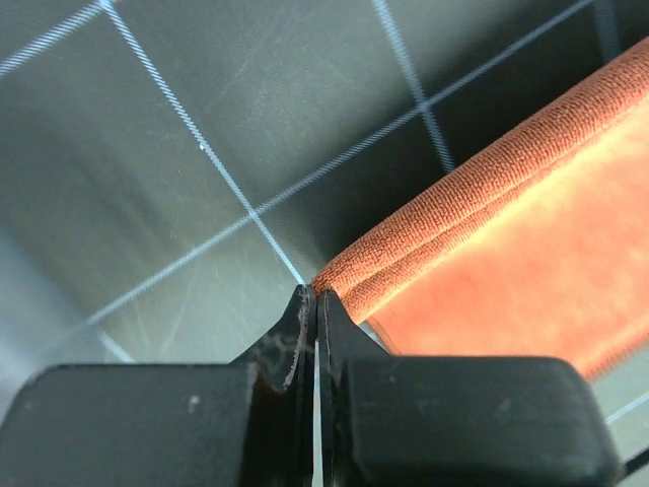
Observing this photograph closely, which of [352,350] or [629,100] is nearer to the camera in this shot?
[352,350]

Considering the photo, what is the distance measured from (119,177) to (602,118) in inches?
7.90

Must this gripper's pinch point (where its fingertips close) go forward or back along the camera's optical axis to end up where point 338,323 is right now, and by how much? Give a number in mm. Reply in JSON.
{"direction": "back", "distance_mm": 46}

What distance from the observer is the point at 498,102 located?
0.218m

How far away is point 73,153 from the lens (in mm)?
181

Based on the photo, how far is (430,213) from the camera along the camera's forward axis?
14.2 centimetres

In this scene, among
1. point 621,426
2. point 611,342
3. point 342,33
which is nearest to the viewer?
point 342,33

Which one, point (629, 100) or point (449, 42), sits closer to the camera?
point (629, 100)

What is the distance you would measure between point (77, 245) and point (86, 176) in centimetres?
3.6

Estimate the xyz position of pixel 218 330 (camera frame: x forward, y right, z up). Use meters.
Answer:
(0.229, -0.062, -0.049)

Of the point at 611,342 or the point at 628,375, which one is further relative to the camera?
the point at 628,375

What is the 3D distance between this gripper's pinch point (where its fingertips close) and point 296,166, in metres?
0.083

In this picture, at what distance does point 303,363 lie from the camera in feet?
0.260

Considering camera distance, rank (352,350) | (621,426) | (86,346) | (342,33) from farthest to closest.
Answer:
1. (621,426)
2. (86,346)
3. (342,33)
4. (352,350)

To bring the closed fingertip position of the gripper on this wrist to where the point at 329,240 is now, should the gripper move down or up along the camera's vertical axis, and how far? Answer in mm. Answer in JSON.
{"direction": "up", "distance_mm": 21}

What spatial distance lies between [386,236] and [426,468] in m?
0.117

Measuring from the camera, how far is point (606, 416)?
345 mm

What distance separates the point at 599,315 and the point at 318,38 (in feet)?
0.808

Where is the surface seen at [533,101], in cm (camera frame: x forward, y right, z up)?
(22.2, 11.7, 8.1)

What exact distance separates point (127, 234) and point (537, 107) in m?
0.234

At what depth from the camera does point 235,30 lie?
0.178 m

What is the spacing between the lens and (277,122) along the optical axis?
0.196m

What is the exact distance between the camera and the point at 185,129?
0.188 metres

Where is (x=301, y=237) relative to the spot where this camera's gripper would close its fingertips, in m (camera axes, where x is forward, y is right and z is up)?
(0.071, -0.010, 0.023)

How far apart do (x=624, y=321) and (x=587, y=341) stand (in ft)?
0.091

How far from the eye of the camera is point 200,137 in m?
0.191

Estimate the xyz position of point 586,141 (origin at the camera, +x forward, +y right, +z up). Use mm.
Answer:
(137, 91, 36)
